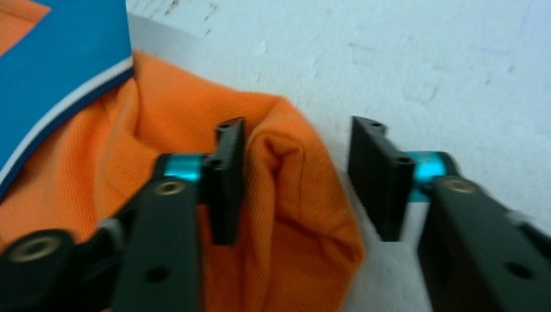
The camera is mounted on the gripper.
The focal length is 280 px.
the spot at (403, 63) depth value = 5.0 in
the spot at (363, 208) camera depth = 3.7 in
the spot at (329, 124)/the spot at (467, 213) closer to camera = The spot at (467, 213)
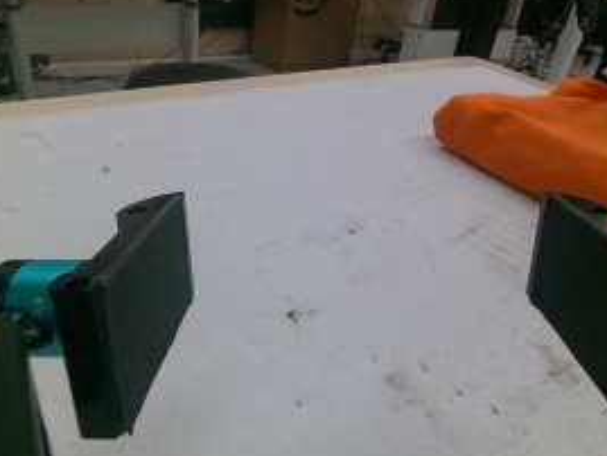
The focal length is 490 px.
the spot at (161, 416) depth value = 6.6 in
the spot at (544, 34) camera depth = 120.4 in
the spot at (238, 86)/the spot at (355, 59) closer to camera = The spot at (238, 86)
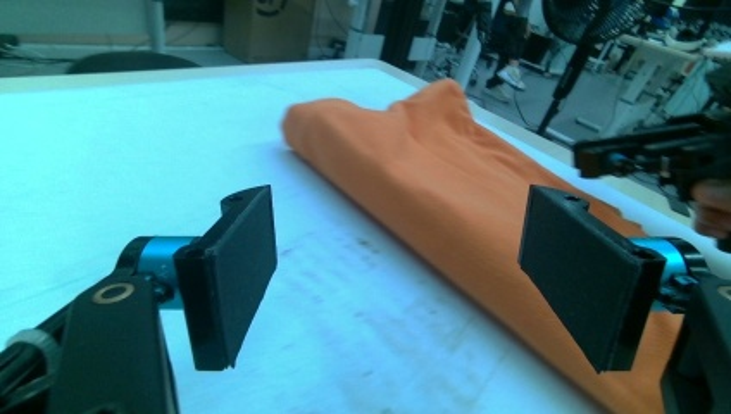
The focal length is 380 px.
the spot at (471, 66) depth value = 84.3 in
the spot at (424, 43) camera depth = 92.8 in
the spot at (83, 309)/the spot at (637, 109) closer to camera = The spot at (83, 309)
